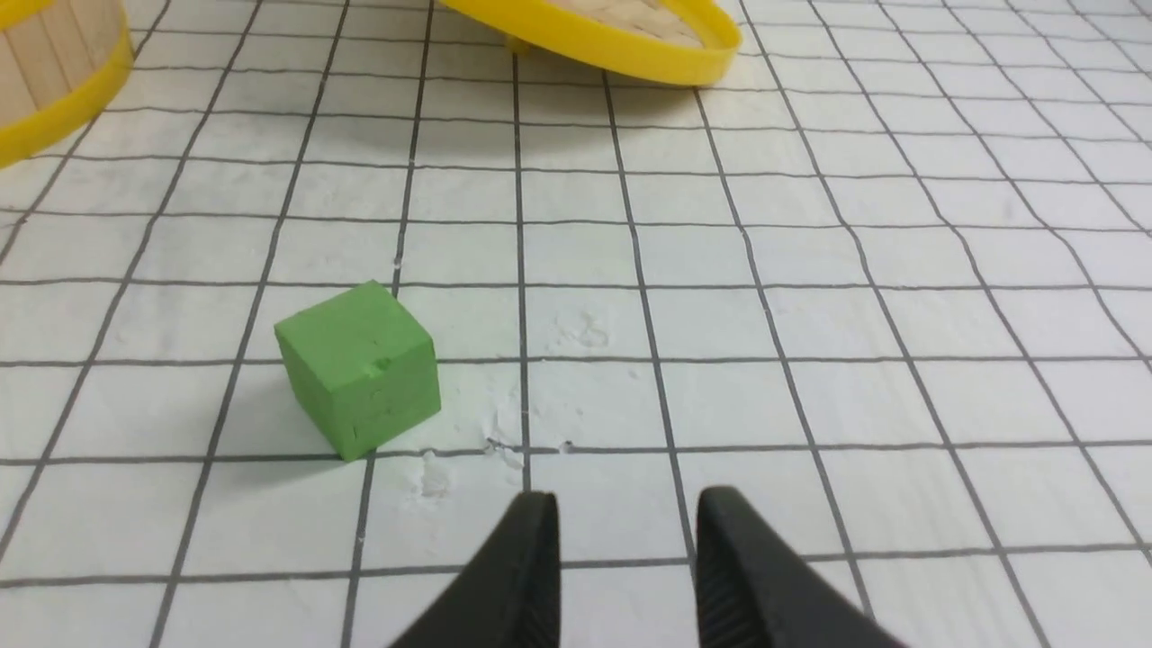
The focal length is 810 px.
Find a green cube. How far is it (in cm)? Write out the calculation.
Pixel: (360, 368)
Edges: (330, 298), (396, 436)
Apparent size = sqrt((396 - 330)^2 + (436 - 298)^2) = 153 px
Physical size ≈ 4.7 cm
Distance from the camera = focal length * physical size / apparent size = 810 * 4.7 / 153 = 24.9 cm
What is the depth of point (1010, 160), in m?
0.40
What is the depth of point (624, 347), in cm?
29.4
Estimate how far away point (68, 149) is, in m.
0.36
